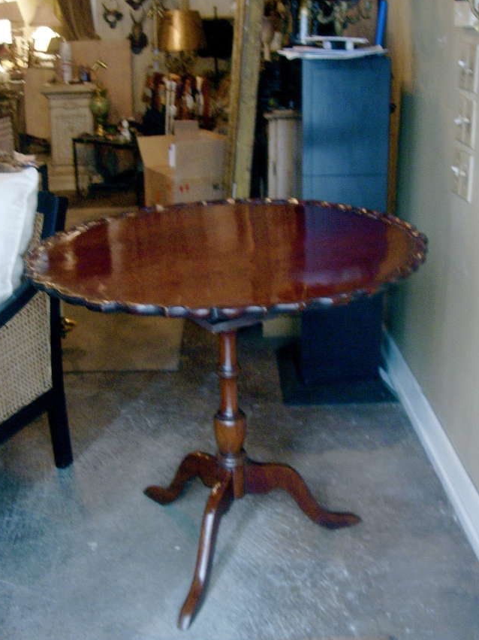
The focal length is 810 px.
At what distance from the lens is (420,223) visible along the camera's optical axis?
8.94 ft

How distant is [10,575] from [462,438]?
1263 millimetres

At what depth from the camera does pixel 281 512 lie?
2.29 m

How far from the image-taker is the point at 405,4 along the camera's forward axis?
2.85 metres

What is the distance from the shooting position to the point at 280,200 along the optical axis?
243 cm

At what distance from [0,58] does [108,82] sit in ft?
9.16

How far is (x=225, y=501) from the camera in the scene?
211 centimetres

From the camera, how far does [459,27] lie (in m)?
2.24

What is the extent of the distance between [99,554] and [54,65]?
6.54 metres

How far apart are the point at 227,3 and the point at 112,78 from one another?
130cm

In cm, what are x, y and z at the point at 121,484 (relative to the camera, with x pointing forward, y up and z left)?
(245, -50, 36)

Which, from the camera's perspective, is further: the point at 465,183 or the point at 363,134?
the point at 363,134

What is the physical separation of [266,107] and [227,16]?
3817 mm

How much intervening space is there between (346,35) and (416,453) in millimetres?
1548

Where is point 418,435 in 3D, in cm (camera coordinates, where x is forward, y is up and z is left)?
(266, -38, -59)

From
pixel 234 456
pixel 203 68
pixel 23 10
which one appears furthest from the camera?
pixel 23 10

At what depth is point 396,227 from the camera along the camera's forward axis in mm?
2061

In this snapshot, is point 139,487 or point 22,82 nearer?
point 139,487

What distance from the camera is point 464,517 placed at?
7.13ft

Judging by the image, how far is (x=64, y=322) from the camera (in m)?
3.67

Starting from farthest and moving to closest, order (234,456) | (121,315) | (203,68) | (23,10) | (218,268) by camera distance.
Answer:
(23,10) > (203,68) > (121,315) > (234,456) > (218,268)

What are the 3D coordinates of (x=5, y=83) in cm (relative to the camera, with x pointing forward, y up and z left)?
(811, 238, 236)

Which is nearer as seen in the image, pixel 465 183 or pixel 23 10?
pixel 465 183
